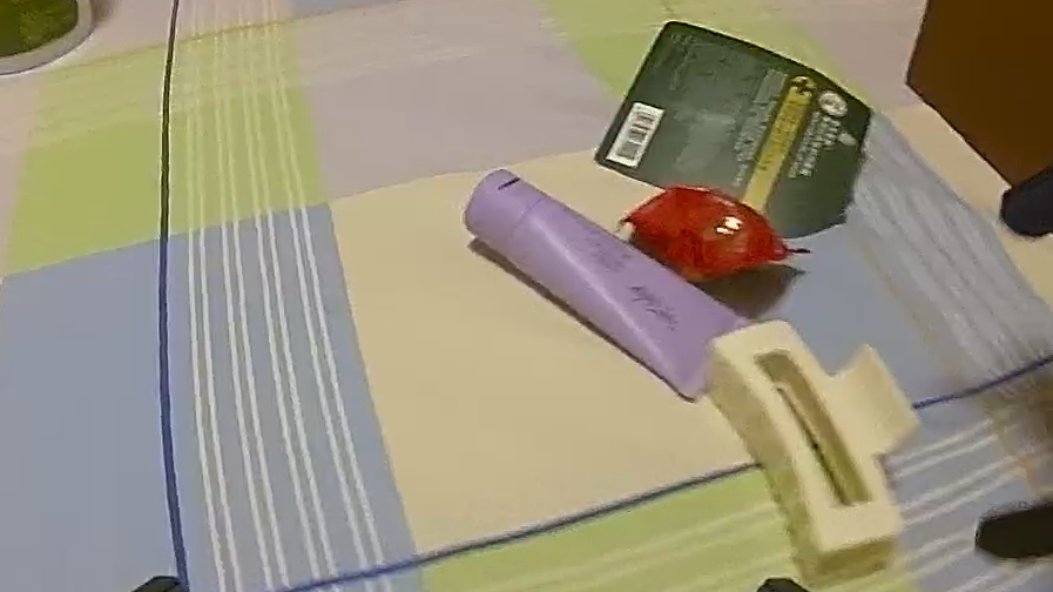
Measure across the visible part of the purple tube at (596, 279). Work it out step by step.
True size ~ 3.3 cm
Opposite edges: (575, 312), (622, 240)
Size in pixels = sqrt((622 - 575)**2 + (312 - 240)**2) = 86 px
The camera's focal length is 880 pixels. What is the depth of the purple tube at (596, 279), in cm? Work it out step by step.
Depth = focal length * true size / size in pixels = 880 * 3.3 / 86 = 33.8 cm
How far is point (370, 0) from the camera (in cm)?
48.6
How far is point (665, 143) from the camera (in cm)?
38.1
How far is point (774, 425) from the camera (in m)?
0.265
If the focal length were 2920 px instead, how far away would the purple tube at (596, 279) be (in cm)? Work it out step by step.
Depth = focal length * true size / size in pixels = 2920 * 3.3 / 86 = 112.0 cm
